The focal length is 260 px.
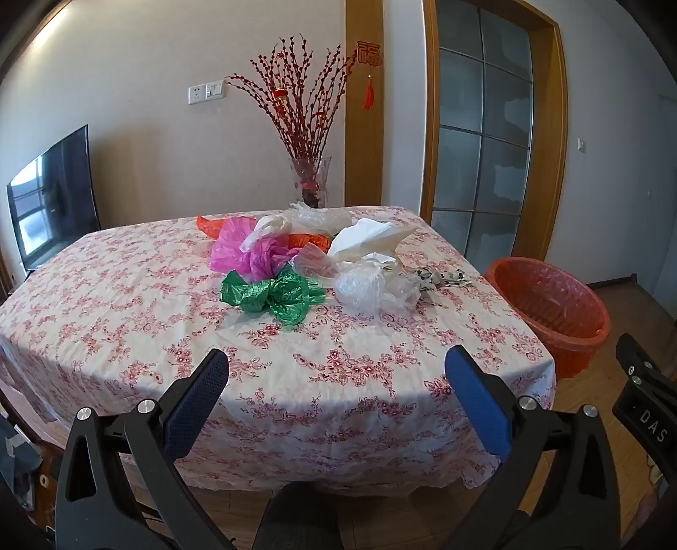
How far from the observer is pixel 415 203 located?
1141 millimetres

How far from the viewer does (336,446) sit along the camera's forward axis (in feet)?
0.808

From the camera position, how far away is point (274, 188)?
1.066 m

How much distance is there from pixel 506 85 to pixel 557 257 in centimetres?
124.5

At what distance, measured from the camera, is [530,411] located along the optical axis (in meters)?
0.055

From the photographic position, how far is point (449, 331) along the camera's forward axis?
27.5cm

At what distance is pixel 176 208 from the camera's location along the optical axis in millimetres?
1041

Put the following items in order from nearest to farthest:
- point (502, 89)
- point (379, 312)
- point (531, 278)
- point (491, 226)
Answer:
point (379, 312) → point (531, 278) → point (502, 89) → point (491, 226)

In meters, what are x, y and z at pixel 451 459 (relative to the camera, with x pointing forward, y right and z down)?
(0.328, 0.191, 0.311)

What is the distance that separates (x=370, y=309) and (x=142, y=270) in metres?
0.411

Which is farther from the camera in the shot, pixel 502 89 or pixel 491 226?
pixel 491 226

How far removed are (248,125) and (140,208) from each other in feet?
2.256

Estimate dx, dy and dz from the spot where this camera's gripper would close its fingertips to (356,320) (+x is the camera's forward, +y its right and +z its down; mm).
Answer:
(163, 21, 17)

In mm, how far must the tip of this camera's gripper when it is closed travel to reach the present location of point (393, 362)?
130

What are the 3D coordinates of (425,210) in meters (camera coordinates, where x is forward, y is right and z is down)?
(1.139, 0.404, -0.300)

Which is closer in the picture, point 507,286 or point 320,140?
point 507,286

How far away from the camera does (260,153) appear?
3.220ft

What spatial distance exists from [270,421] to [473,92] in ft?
5.701

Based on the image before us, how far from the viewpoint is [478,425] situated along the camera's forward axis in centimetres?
7.2

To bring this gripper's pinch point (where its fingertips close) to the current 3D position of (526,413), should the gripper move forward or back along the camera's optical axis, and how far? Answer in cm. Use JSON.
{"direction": "back", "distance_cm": 7.5}

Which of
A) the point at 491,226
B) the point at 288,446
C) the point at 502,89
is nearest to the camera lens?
the point at 288,446

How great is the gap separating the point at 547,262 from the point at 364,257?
5.936 ft

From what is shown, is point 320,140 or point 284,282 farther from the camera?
point 320,140

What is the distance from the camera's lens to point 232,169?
997mm

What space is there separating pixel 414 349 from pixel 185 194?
1181 mm

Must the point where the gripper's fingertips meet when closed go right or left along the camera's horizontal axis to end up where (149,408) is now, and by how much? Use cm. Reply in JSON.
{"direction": "left", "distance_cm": 6.0}

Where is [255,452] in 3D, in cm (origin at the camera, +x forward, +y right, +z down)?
(25.7, -10.1, 21.8)
